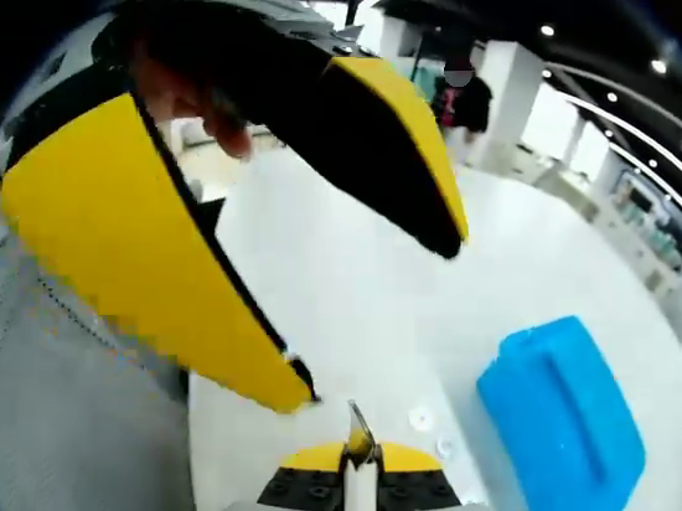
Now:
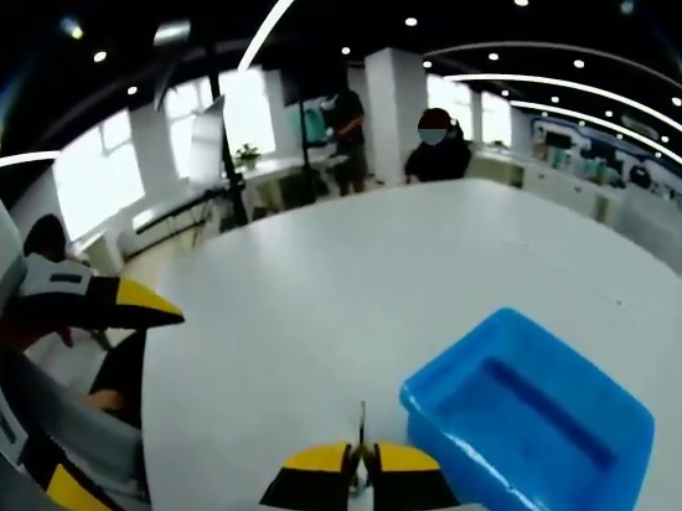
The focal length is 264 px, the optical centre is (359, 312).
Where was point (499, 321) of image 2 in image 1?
[568, 325]
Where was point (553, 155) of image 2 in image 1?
[630, 211]
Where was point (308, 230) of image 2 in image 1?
hidden
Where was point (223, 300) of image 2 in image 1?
[316, 207]
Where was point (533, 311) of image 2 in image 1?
hidden
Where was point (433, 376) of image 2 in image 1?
[520, 343]
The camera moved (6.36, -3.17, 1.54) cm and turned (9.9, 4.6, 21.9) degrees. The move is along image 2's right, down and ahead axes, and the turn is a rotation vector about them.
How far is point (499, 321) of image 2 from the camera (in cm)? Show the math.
Same point in image 1: (568, 325)
Lens distortion: too large to triangulate
Depth by eye ≈ 18.6 cm
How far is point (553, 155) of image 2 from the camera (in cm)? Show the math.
Same point in image 1: (630, 211)
Lens distortion: too large to triangulate
Depth by eye ≈ 280.3 cm
